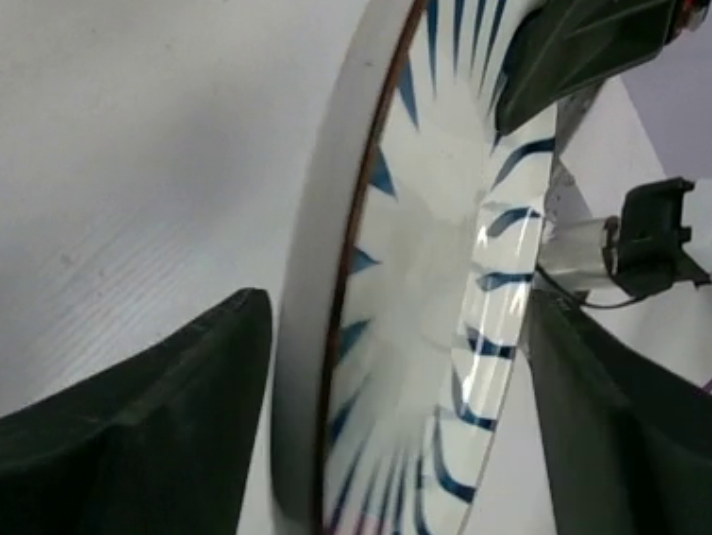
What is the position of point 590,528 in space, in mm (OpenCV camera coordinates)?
(30, 33, 94)

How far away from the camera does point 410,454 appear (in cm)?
20.7

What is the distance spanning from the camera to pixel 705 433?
0.241 ft

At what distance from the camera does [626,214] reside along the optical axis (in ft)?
2.04

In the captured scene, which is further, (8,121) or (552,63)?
(8,121)

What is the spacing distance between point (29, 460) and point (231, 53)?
0.45m

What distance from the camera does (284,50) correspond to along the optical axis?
513 millimetres

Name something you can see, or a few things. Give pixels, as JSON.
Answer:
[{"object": "plate", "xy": [422, 252]}]

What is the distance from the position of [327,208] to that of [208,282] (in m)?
0.35

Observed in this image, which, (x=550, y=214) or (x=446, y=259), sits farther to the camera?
(x=550, y=214)

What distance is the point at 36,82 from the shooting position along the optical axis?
0.40 metres

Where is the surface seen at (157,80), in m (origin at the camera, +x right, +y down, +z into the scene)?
(-0.117, -0.112, 0.445)

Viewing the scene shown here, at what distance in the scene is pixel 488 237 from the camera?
0.814 ft

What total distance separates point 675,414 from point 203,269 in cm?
39.7

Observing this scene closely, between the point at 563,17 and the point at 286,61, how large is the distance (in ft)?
1.06

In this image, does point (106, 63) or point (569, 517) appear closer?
point (569, 517)

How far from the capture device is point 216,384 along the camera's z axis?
0.382 feet

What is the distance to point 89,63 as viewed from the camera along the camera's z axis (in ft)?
1.37
